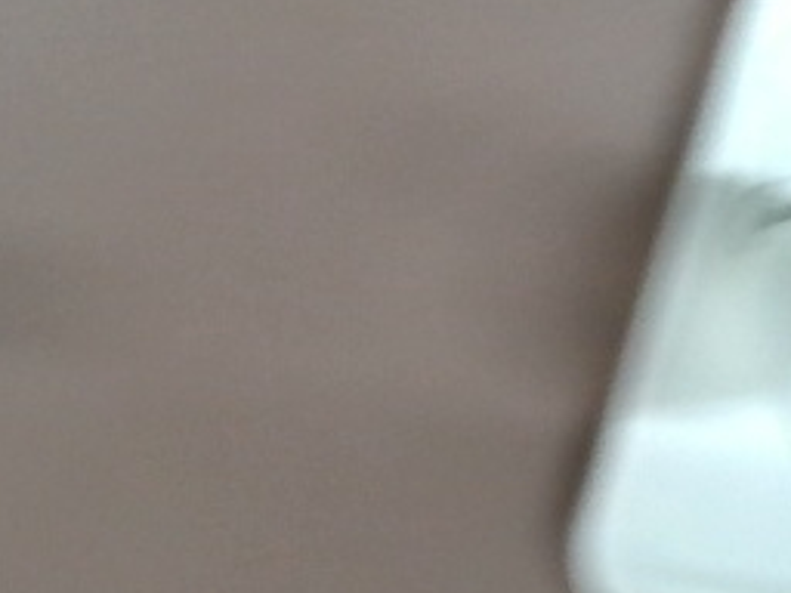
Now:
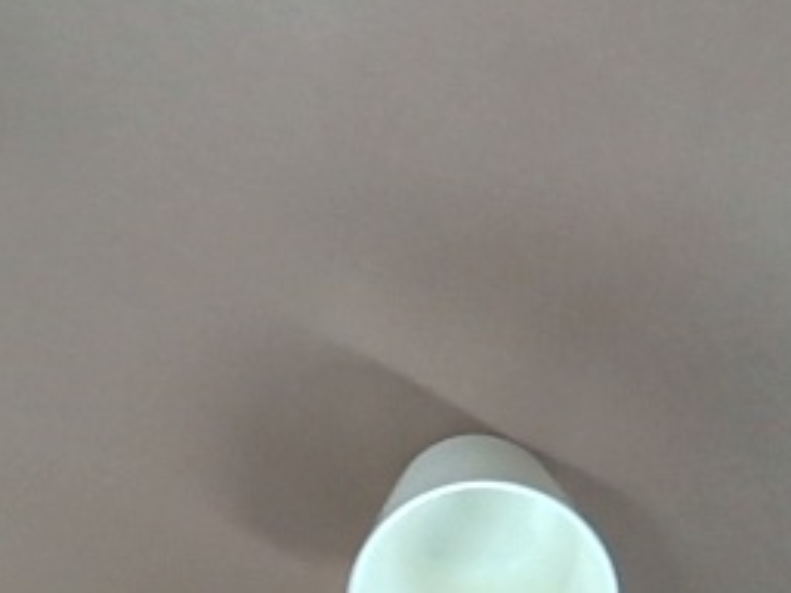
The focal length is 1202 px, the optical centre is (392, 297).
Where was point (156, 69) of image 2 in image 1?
out of view
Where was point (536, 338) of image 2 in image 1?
out of view
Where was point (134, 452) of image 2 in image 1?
out of view
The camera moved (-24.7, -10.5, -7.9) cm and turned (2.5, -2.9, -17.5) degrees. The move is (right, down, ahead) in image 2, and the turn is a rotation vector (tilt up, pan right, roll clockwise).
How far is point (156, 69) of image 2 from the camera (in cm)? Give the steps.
Same point in image 1: out of view, so can't triangulate
Depth by eye ≈ 39.3 cm
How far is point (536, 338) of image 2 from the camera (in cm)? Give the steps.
Same point in image 1: out of view, so can't triangulate
Depth by eye ≈ 41.0 cm
